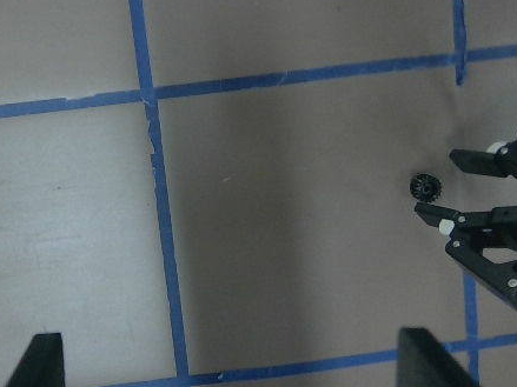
what sideways move puts the gripper in line with the small black gear located at (425, 187)? Reply in plain English. Estimate: 0.175 meters right.
If I'm looking through this camera, how far away is the small black gear located at (425, 187)? Reply in plain English. The depth is 0.428 meters.
